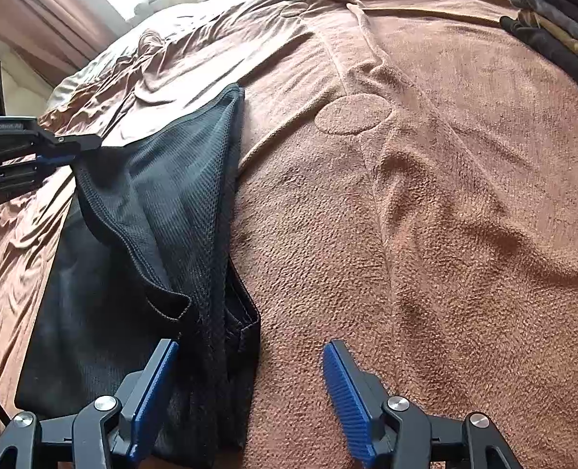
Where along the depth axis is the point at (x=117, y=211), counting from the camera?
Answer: ~19.5 cm
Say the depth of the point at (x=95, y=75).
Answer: ~83.5 cm
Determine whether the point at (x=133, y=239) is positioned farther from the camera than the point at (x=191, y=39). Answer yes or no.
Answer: No
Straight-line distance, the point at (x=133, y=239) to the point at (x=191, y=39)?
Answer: ~58.2 cm
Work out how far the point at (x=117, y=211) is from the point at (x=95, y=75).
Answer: ~103.6 cm
